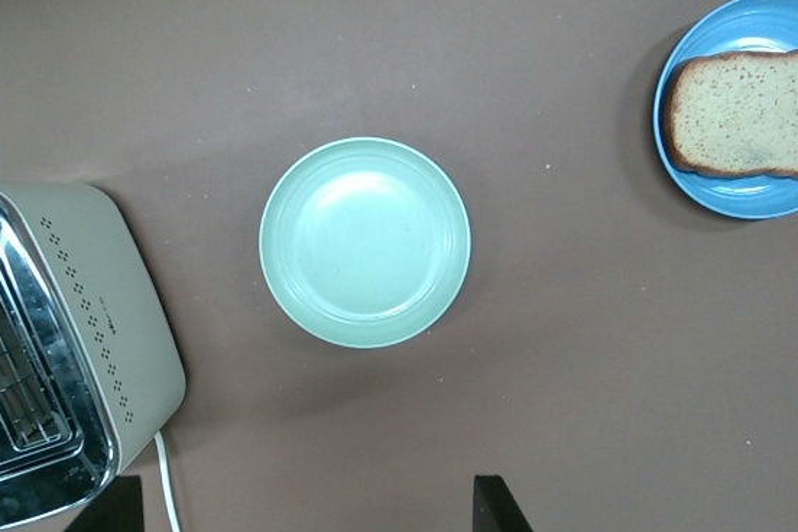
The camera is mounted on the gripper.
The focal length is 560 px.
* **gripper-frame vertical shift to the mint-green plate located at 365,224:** Up: 77 mm.
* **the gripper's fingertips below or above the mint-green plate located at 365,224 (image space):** Below.
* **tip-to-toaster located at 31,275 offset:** Left: 204 mm / up: 43 mm / forward: 219 mm.
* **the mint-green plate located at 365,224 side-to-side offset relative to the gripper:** Right: 28 mm.
